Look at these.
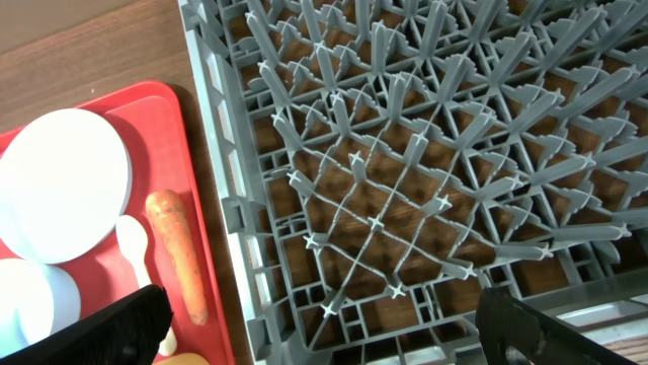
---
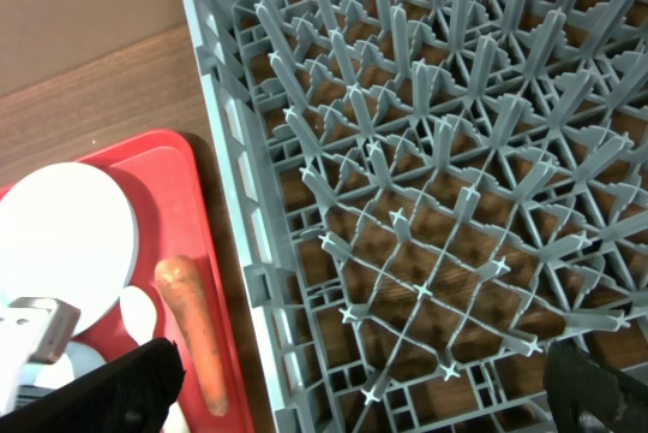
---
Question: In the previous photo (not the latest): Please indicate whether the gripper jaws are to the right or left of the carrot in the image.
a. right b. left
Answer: a

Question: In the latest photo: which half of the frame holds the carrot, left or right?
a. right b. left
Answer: b

